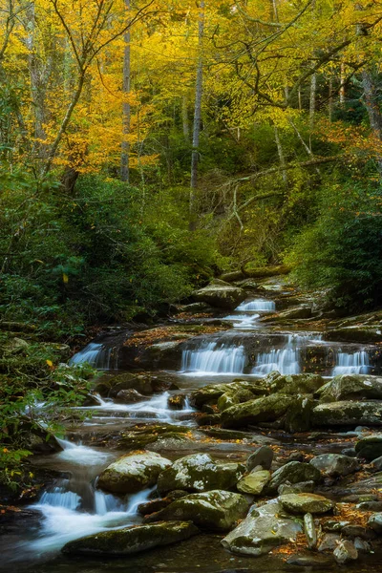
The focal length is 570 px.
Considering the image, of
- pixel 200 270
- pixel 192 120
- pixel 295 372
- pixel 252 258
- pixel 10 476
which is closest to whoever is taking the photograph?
pixel 10 476

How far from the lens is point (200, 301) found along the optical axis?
18.4 meters

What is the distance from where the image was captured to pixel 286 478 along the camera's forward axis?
225 inches

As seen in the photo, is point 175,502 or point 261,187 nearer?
point 175,502

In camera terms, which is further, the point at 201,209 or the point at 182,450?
the point at 201,209

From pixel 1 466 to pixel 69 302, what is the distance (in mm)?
8996

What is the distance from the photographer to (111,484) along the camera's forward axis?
20.1ft

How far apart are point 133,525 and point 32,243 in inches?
237

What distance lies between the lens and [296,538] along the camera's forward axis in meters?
4.66

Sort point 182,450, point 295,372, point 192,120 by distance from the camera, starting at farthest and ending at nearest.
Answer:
point 192,120 → point 295,372 → point 182,450

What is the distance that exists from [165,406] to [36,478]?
3.55 metres

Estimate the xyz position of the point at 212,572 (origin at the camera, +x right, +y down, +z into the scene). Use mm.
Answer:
(163, 2176, 4324)

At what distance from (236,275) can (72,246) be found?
9.40 metres

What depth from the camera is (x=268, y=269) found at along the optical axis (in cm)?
2300

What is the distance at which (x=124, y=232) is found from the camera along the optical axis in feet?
50.7

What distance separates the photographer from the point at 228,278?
2209 centimetres

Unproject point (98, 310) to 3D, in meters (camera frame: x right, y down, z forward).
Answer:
(-2.43, 0.64, 14.97)

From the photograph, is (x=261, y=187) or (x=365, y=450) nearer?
(x=365, y=450)

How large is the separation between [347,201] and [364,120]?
1086 cm

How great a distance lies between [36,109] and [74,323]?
6.62 meters

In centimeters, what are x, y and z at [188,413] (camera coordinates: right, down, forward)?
(-4, 205, 921)

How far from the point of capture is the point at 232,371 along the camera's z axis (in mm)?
12336

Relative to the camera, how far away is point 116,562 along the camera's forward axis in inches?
184
